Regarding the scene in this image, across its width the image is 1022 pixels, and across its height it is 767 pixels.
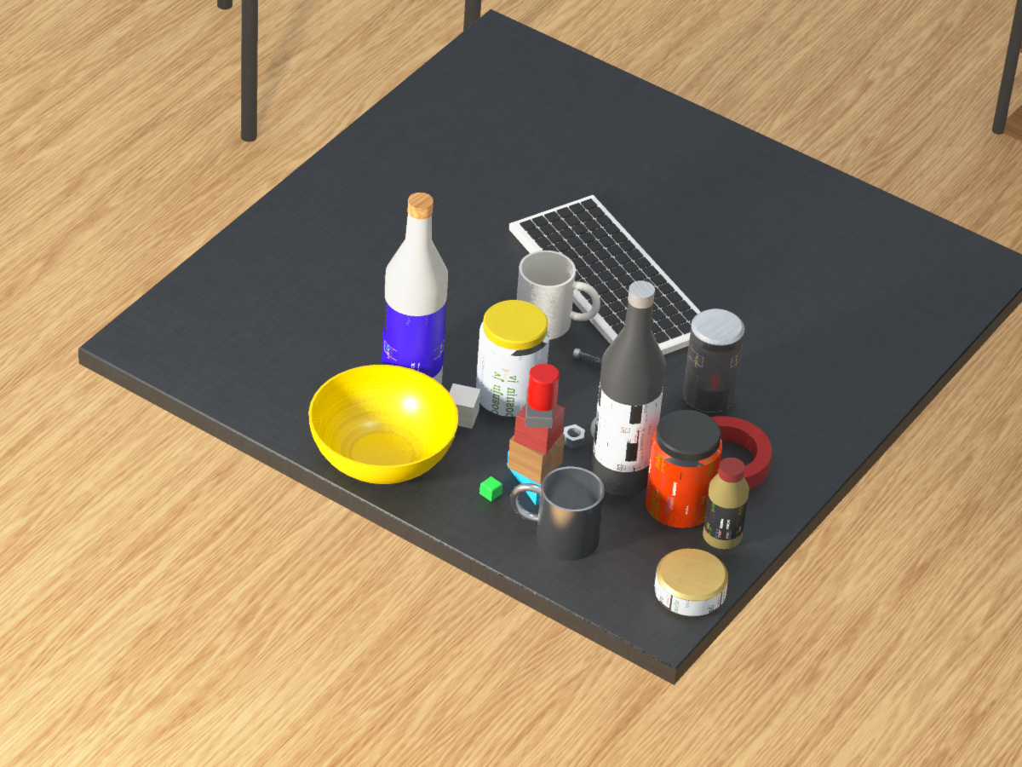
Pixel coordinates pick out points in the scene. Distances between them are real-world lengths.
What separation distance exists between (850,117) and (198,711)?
70.66 inches

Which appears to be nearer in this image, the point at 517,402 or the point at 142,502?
the point at 517,402

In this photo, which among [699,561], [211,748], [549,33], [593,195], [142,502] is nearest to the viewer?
[699,561]

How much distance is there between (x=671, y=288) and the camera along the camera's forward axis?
14.623 feet

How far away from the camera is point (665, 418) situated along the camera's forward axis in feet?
13.503

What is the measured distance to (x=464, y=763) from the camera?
4947 millimetres

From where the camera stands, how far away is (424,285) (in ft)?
13.661

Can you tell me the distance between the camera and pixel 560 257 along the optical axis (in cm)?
438.6

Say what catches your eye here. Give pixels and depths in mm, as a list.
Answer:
- bottle (726, 505): 4090 mm
- can (691, 582): 4047 mm

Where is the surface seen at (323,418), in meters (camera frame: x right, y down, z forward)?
(-0.229, 0.042, 4.214)

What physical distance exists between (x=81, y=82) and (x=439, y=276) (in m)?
2.026

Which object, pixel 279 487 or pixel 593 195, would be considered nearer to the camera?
pixel 593 195

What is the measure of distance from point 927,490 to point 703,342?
126.8 centimetres

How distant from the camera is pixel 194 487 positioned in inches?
209.68

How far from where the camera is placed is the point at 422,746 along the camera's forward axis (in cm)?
496.6

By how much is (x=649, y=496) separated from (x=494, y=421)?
241 millimetres

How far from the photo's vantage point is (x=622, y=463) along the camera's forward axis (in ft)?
13.648

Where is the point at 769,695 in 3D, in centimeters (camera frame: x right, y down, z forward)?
(38.0, 45.9, 507.6)
